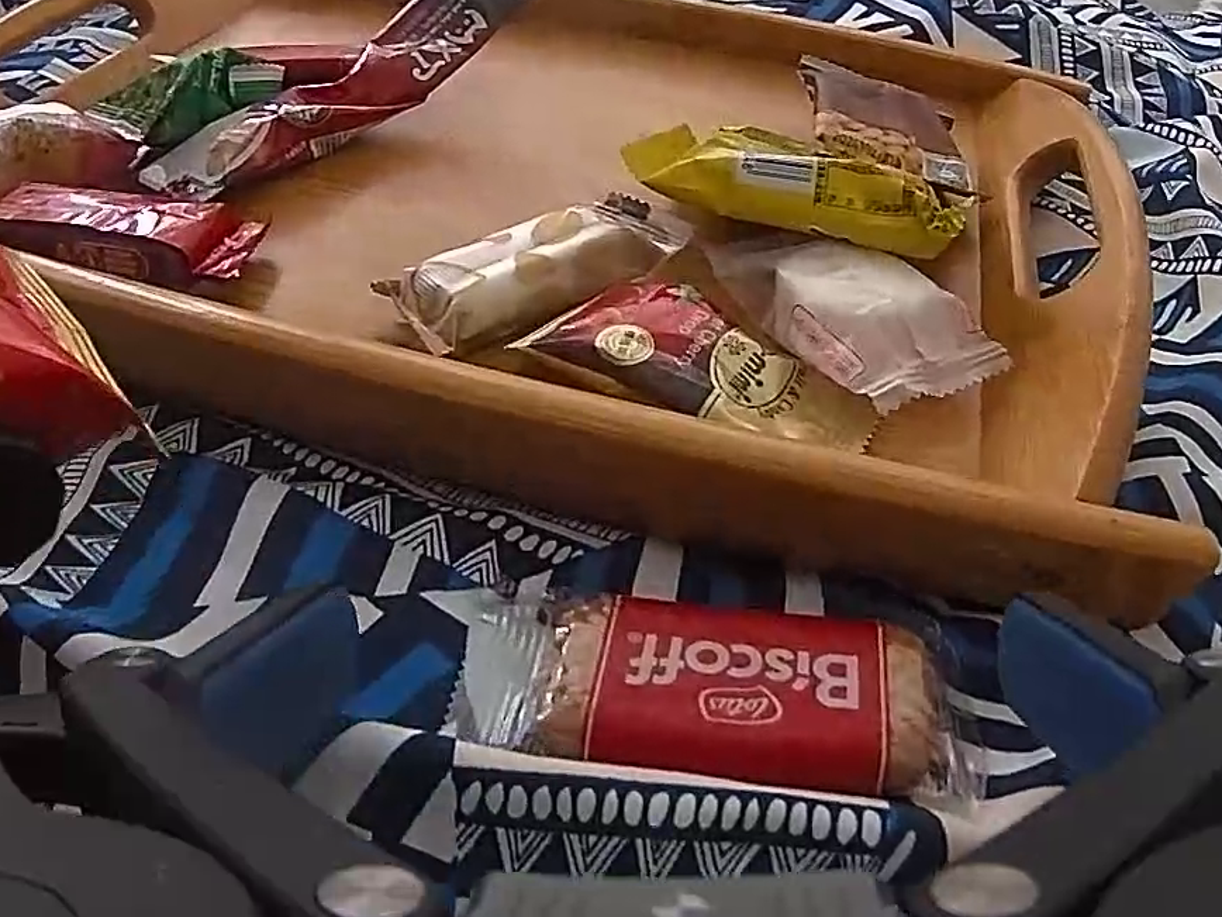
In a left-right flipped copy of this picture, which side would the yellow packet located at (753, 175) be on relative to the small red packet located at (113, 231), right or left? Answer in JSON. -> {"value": "left"}
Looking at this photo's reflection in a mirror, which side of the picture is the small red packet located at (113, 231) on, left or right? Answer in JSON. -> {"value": "right"}
